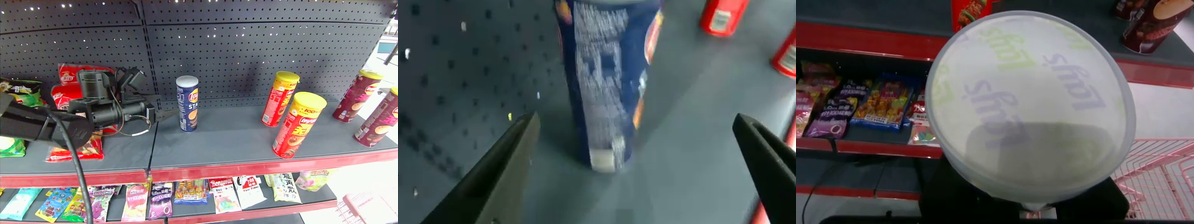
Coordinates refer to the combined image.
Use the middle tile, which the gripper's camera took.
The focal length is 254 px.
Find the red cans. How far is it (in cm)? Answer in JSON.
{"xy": [723, 8], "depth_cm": 41.2}
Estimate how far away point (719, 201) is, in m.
0.281
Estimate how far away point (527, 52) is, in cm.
29.2
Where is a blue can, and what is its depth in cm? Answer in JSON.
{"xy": [604, 81], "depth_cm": 18.1}
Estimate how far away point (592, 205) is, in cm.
27.6
